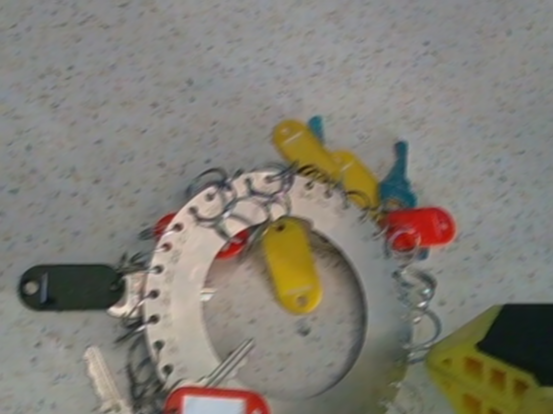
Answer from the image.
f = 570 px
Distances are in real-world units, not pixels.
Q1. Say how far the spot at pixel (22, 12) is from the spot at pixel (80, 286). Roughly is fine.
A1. 0.17 m

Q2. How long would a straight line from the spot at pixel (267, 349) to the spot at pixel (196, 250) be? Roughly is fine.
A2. 0.06 m

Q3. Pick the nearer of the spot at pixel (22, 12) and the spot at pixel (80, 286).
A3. The spot at pixel (80, 286)

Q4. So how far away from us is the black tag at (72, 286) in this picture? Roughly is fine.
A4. 0.26 m

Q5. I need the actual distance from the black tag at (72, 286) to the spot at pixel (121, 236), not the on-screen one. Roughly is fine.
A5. 0.04 m

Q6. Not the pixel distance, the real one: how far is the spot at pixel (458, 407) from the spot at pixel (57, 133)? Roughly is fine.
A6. 0.24 m

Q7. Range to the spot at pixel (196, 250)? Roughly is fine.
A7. 0.27 m

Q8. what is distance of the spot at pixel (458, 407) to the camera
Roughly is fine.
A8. 0.26 m

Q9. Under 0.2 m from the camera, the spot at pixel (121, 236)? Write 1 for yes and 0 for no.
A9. 0

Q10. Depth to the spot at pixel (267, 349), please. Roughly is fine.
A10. 0.28 m

